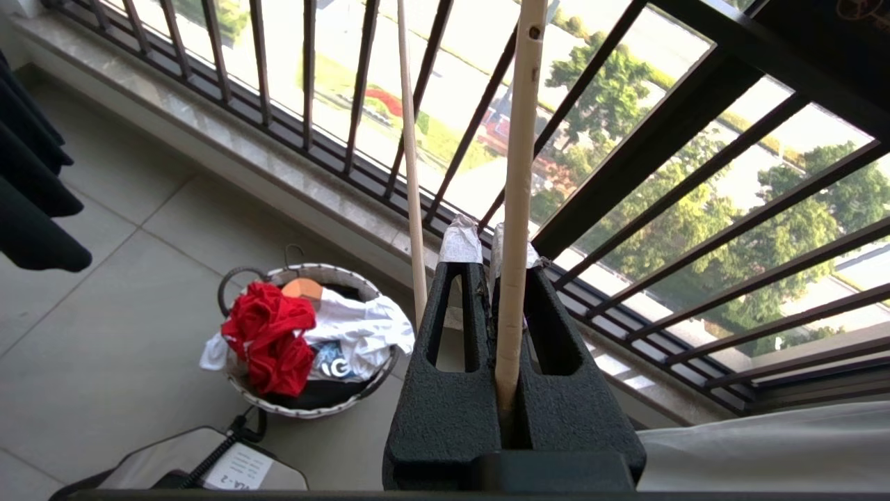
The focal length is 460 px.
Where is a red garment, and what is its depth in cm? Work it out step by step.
Pixel: (268, 334)
Opposite edges: (226, 322), (314, 357)
Size in the image = sqrt((314 - 226)**2 + (357 - 322)**2) = 95 px
Physical size ~ 18.9 cm
Distance from the camera = focal length * physical size / size in the image = 460 * 18.9 / 95 = 91.5 cm
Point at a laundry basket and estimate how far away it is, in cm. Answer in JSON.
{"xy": [361, 281], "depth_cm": 108.8}
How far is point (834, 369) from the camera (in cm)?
101.2
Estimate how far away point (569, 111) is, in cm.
78.5
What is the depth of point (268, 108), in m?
1.143
